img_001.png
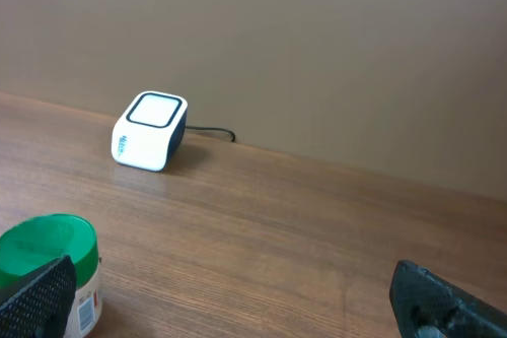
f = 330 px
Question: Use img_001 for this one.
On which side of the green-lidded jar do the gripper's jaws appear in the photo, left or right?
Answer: Right

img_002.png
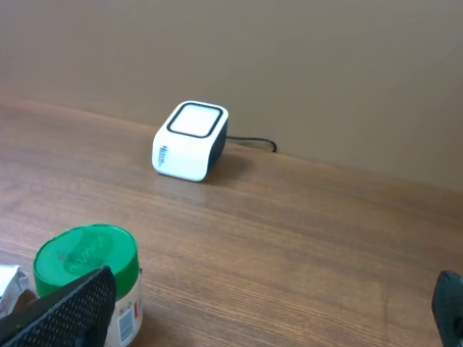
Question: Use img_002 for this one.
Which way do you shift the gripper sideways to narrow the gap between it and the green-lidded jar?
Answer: Left

